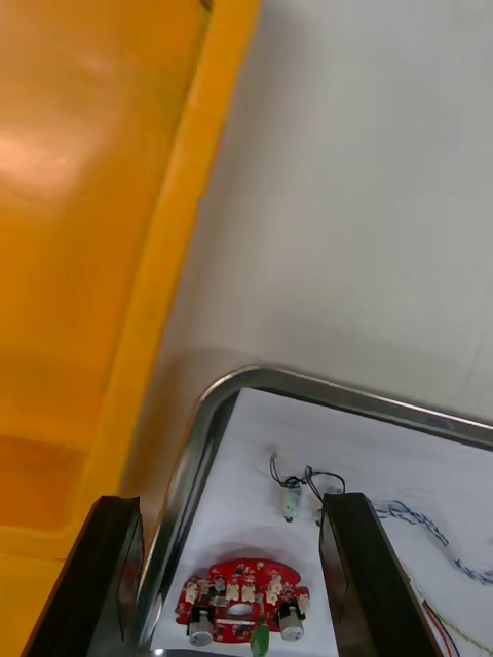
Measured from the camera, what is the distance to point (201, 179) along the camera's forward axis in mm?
163

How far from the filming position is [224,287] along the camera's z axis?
0.243 meters

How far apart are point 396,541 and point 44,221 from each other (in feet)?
1.065

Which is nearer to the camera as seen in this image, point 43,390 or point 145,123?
point 145,123

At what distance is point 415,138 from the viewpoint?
239 mm

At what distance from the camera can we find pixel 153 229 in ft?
0.542

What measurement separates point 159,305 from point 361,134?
16.0 cm

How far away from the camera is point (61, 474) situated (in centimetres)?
22.6

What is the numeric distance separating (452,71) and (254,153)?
0.127m

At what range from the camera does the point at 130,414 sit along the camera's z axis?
180mm

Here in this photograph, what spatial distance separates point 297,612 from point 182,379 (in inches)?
7.41

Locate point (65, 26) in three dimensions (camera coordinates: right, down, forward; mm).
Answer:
(-87, -148, 201)

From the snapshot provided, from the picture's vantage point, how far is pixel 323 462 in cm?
27.6

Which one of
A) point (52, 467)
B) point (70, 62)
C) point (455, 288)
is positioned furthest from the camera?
point (455, 288)

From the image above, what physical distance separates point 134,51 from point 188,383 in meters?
0.186

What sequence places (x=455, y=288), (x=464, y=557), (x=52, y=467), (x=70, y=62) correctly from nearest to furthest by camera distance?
1. (x=70, y=62)
2. (x=52, y=467)
3. (x=455, y=288)
4. (x=464, y=557)

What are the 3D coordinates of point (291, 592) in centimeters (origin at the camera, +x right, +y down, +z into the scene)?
(3.8, 19.3, 28.1)

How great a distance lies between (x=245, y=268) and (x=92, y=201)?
9.4cm

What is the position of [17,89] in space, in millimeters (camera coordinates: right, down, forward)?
(-112, -117, 204)

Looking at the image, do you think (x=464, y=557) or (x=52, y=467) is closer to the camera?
(x=52, y=467)

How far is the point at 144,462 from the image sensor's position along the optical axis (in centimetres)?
25.9

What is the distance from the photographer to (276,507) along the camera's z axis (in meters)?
0.279

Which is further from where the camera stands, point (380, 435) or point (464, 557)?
point (464, 557)
